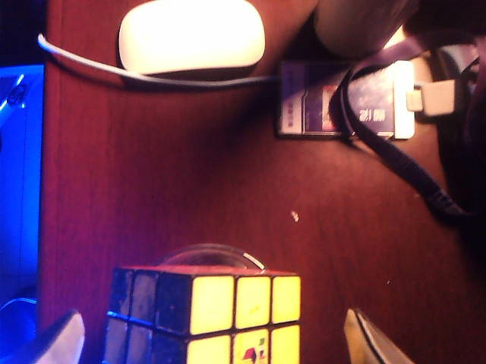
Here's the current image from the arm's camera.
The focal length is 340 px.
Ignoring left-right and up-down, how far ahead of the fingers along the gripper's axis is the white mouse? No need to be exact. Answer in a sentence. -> The remaining forward travel before the fingers are even with the white mouse is 22 cm.
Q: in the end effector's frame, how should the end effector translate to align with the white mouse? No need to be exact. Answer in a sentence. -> In the plane normal to the approach direction, the tool must move to align with the white mouse by 6 cm left and 4 cm up.
